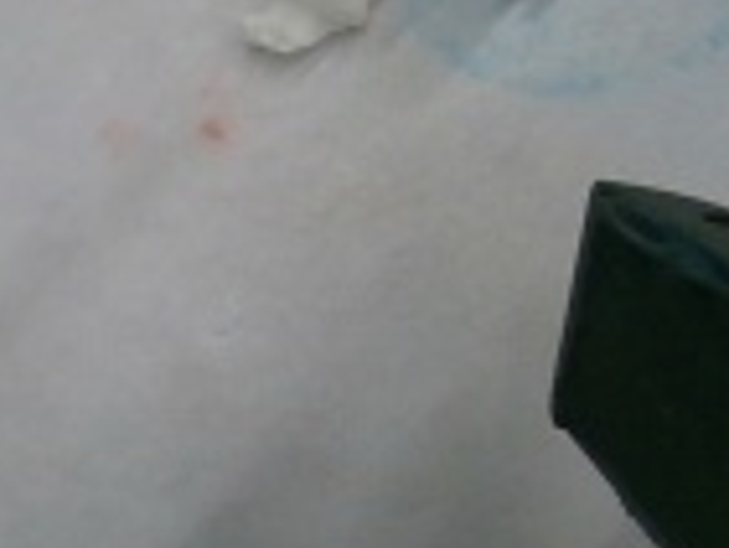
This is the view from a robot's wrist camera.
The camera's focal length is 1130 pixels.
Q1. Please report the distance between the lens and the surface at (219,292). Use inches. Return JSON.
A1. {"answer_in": 5.4}

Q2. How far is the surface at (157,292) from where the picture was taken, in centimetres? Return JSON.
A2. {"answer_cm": 13.9}

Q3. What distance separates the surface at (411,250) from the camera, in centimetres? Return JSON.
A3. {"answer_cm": 13.7}

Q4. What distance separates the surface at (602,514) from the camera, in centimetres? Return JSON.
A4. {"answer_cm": 12.0}

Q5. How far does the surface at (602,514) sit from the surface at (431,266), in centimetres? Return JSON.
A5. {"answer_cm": 3.4}

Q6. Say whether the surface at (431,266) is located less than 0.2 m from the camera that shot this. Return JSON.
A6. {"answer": true}

